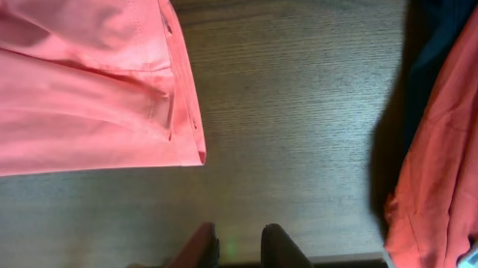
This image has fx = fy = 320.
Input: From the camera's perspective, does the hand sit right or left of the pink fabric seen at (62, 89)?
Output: right
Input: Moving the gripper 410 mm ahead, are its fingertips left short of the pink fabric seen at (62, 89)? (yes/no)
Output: no
